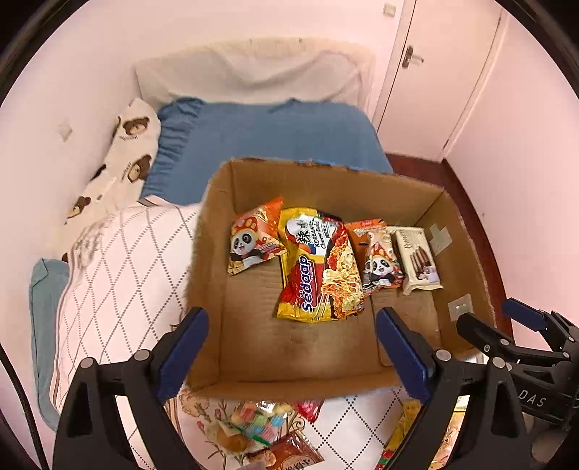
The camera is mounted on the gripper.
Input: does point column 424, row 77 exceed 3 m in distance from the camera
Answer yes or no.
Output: no
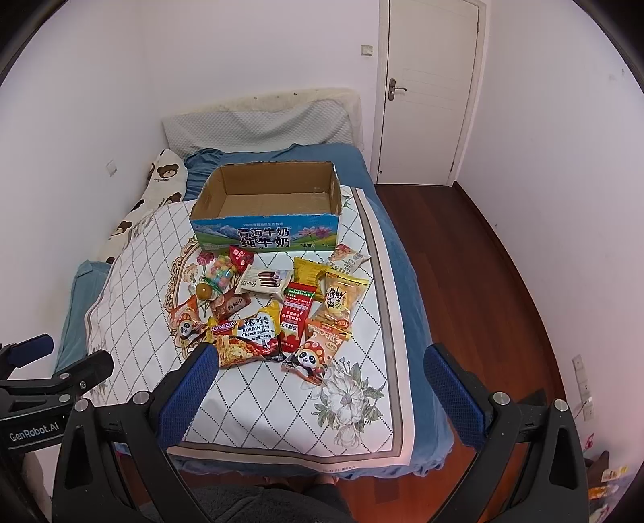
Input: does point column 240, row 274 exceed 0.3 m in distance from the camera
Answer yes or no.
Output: yes
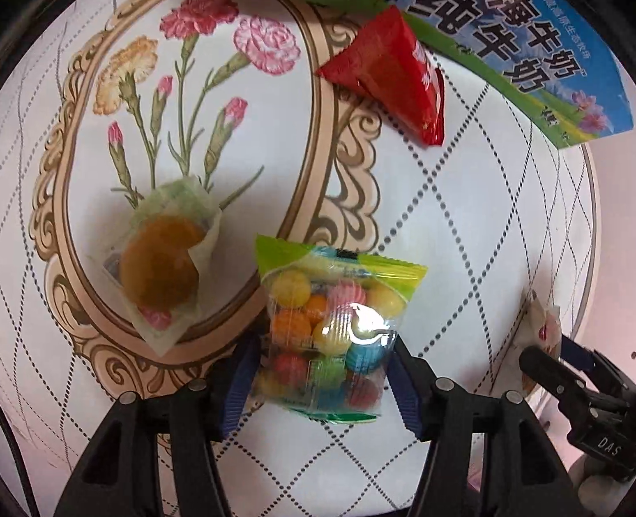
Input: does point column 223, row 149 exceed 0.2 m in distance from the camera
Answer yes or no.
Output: no
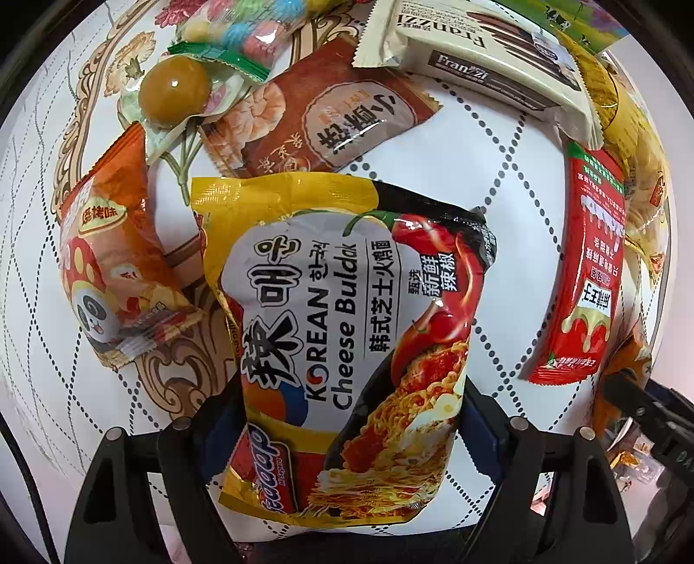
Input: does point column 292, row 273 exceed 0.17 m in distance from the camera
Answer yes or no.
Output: no
